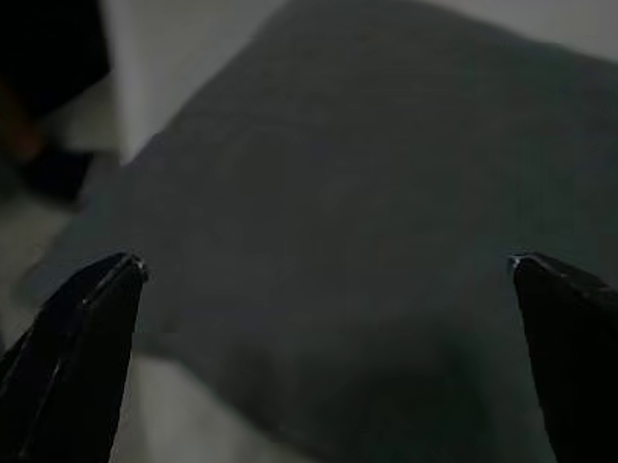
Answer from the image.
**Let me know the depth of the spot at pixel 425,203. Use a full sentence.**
The spot at pixel 425,203 lies at roughly 27.6 centimeters from the camera.

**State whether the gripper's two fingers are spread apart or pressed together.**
Spread apart

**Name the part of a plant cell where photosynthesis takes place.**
The chloroplast

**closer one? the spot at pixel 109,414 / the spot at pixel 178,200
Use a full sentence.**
Of the spot at pixel 109,414 and the spot at pixel 178,200, the camera is closer to the spot at pixel 109,414.

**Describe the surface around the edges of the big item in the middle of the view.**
It is a pale, whitish or light grey surface, dimly lit and blurred.

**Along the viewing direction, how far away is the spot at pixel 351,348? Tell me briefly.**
The depth of the spot at pixel 351,348 is 25.9 centimeters.

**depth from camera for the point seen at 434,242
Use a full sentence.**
From where the picture was taken, the point seen at 434,242 is about 26.7 centimeters away.

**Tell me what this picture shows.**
A dim, blurry view of a large dark grey, soft-looking item on a pale surface, with two black gripper fingers at the left and right edges.

